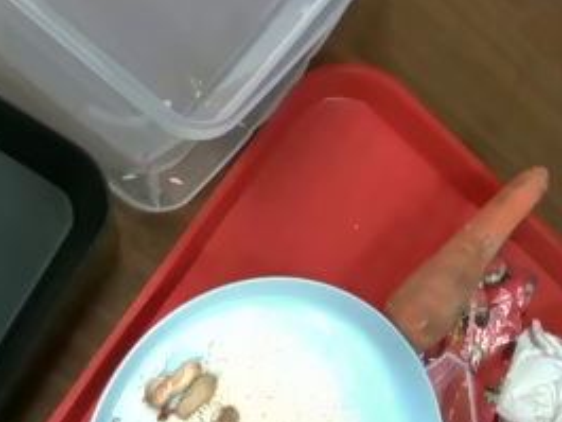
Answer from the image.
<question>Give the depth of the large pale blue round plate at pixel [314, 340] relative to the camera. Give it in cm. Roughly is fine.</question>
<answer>Its depth is about 34cm.</answer>
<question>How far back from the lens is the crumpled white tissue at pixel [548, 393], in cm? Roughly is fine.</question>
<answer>Approximately 36cm.</answer>
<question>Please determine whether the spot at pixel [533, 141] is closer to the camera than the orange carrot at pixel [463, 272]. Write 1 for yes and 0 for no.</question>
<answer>0</answer>
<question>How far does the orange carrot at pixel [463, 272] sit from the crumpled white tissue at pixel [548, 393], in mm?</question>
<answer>That's roughly 83mm.</answer>
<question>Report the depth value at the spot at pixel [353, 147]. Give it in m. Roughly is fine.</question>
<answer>I'd say 0.38m.</answer>
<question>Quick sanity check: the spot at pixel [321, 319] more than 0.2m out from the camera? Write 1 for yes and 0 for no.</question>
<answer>1</answer>
